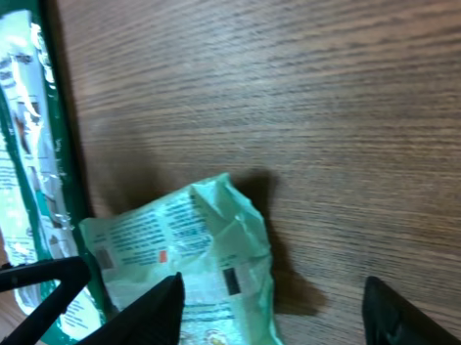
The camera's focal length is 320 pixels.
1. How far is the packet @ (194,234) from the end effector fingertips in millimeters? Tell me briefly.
approx 51 millimetres
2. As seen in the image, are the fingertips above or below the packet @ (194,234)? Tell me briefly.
In the image, the fingertips are below the packet @ (194,234).
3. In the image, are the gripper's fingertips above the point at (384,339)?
yes
